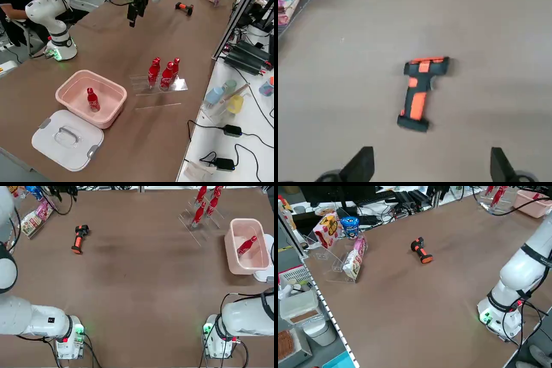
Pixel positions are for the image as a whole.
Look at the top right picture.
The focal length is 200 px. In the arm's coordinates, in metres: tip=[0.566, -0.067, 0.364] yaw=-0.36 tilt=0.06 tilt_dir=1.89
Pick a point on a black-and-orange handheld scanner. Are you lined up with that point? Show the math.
Black-and-orange handheld scanner: at (417, 94)
Going straight down, the gripper lands at: (448, 93)
Offset right in the image ≈ -0.076 m
Offset up in the image ≈ 0.001 m
Image right, in the arm's axes = (cos(yaw), sin(yaw)) = (cos(-0.36), sin(-0.36)) = (0.936, -0.352)
Image up, in the arm's axes = (-sin(yaw), cos(yaw)) = (0.352, 0.936)
Move = offset right × image right + offset up × image up = -0.076 × (0.936, -0.352) + 0.001 × (0.352, 0.936) = (-0.071, 0.028) m
Goal = tip + move = (0.566, -0.067) + (-0.071, 0.028) = (0.495, -0.039) m
Length of the move = √((-0.071)² + 0.028²) = 0.076 m
Lined up (within 0.02 m)? 0.076 ≥ 0.02, so no
